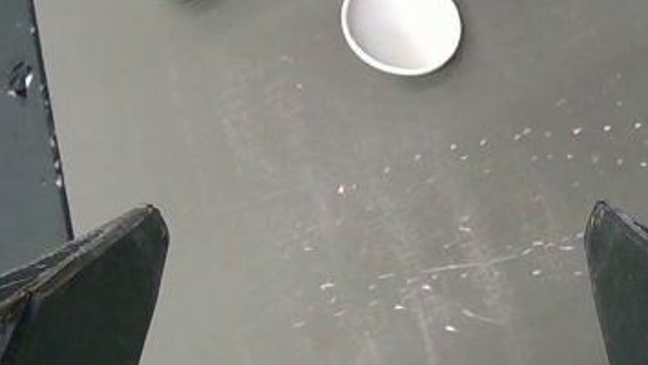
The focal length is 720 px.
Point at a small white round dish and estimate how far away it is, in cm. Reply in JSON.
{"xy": [398, 17], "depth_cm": 31.9}
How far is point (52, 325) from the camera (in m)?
0.100
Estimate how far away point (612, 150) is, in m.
0.285
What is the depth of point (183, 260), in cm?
32.4
